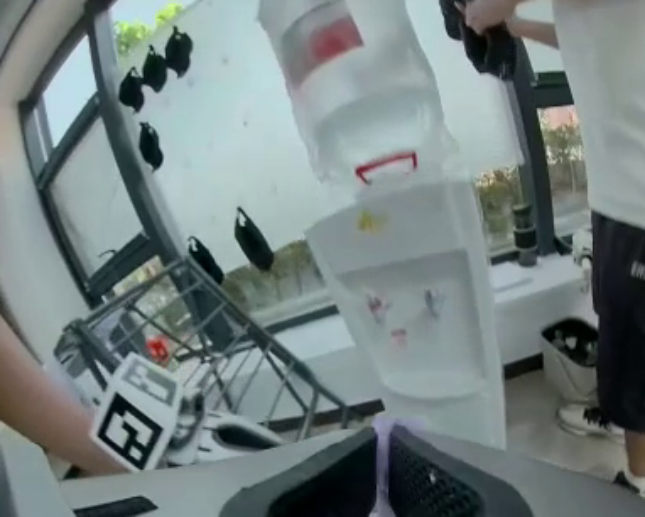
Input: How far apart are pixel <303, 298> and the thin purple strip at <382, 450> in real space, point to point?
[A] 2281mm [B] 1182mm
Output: B
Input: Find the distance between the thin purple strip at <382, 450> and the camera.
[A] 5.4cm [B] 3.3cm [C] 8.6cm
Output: C
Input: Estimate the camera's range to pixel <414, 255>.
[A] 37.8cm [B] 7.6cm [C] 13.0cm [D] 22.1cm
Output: A
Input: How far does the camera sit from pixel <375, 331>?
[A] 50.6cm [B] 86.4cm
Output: A
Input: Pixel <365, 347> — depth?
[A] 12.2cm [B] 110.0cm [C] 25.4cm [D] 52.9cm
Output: D
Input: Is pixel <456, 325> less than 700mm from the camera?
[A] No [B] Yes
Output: B
